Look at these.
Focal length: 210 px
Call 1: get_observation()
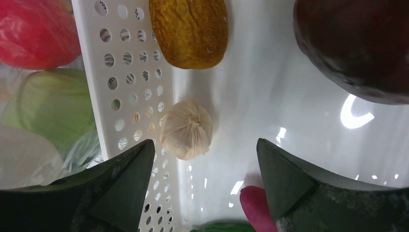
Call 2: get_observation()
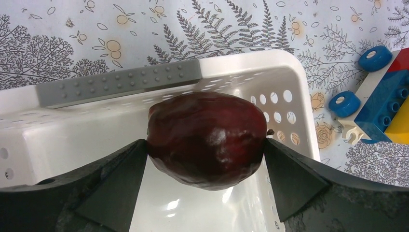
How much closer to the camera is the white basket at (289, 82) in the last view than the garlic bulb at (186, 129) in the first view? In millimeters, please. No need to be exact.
32 millimeters
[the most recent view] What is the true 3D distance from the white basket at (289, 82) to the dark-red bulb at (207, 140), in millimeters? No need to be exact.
65 millimeters
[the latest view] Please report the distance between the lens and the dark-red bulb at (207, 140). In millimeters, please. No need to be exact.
122 millimeters
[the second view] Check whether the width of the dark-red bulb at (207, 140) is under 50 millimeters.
no
